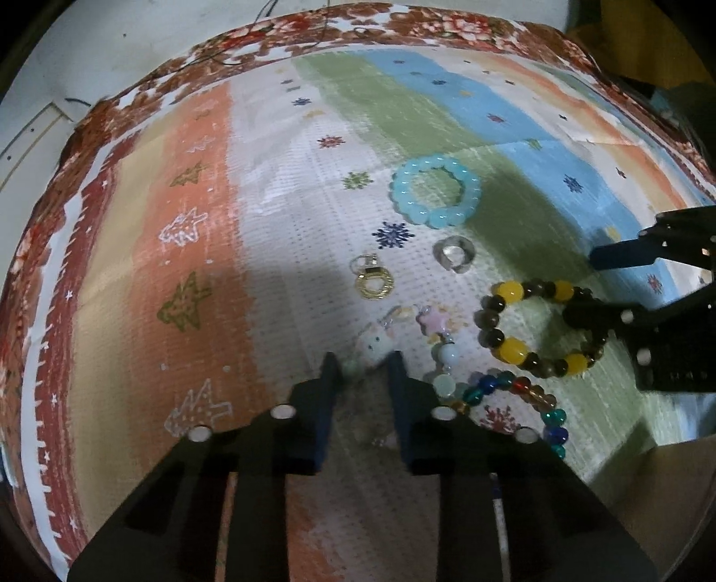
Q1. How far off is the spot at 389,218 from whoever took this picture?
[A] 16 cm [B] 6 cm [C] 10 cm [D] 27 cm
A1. [A]

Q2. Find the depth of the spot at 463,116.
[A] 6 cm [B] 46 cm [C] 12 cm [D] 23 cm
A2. [D]

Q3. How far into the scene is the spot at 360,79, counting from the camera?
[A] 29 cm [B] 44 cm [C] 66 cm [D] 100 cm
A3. [A]

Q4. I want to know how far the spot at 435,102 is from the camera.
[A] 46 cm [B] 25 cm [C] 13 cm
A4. [B]

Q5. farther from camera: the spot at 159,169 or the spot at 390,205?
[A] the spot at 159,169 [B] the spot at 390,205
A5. [A]

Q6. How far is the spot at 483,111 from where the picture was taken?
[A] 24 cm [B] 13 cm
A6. [A]

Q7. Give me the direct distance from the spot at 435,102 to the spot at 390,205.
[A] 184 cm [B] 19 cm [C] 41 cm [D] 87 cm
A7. [B]

